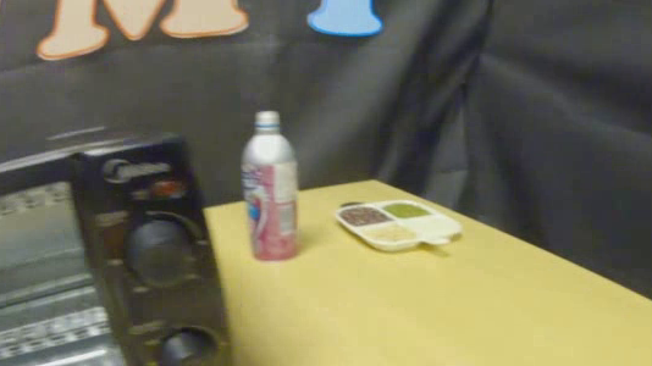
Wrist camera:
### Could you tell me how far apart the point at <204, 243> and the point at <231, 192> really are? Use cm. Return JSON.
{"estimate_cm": 56.7}

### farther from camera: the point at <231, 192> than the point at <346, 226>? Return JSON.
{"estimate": true}

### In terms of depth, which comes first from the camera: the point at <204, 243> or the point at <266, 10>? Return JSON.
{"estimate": "point at <204, 243>"}

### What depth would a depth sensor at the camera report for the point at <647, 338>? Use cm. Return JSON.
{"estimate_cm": 26.8}

